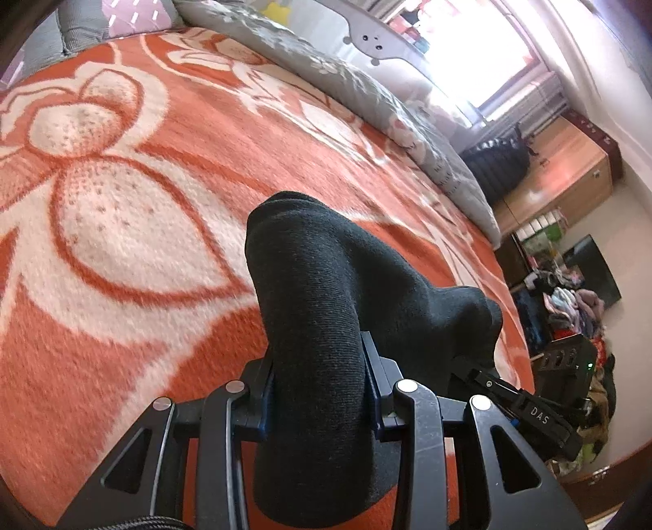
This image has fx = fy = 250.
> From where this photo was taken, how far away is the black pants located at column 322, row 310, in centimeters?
It's about 9.7 centimeters away.
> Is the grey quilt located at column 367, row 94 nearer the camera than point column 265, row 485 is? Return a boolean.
false
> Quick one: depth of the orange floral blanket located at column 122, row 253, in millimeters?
The orange floral blanket located at column 122, row 253 sits about 171 millimeters away.
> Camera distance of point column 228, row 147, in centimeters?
Maybe 31.4 centimeters.
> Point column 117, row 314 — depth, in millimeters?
Around 148 millimeters.
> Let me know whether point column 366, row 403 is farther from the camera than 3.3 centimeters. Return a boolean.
true
